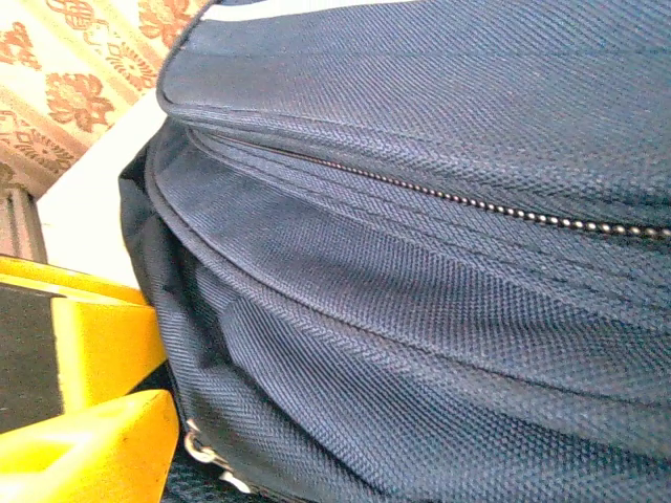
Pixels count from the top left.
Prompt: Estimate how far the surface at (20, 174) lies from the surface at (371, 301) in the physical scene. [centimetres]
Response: 54.1 centimetres

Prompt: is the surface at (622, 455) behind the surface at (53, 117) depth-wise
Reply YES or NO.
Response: NO

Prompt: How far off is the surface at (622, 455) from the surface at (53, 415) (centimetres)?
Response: 11.8 centimetres

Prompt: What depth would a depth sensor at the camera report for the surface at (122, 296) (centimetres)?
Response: 15.9 centimetres

